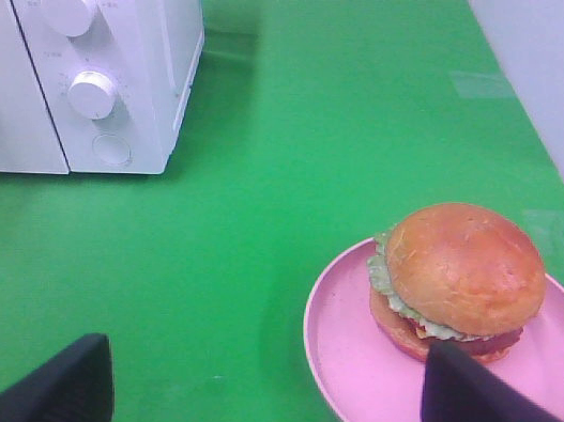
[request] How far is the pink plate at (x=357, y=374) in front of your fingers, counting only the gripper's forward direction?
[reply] 216 millimetres
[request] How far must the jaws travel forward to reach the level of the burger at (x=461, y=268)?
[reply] 208 millimetres
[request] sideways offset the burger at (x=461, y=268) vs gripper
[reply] right by 125 millimetres
